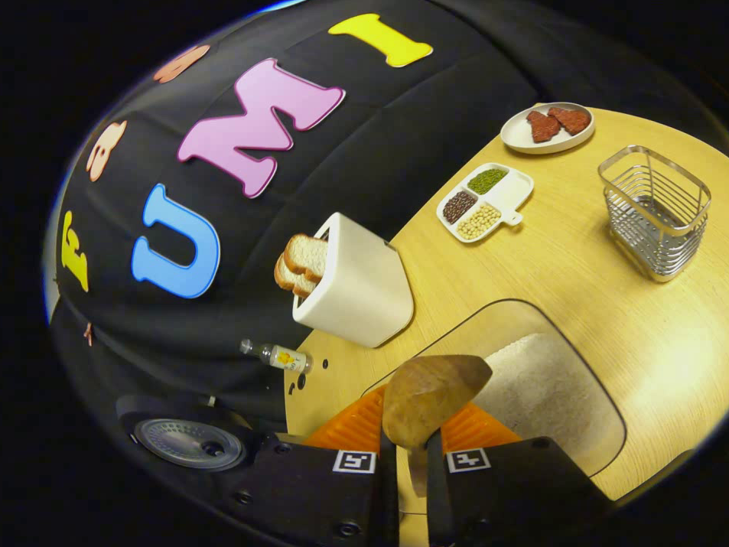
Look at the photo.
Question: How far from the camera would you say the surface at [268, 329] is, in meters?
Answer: 0.76

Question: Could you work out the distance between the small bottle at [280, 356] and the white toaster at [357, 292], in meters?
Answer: 0.37

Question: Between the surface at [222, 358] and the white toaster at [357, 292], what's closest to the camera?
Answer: white toaster at [357, 292]

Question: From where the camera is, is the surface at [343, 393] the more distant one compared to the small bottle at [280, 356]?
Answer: No.

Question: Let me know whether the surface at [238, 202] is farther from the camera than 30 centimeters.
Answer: Yes.

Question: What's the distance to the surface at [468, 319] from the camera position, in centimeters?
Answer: 30

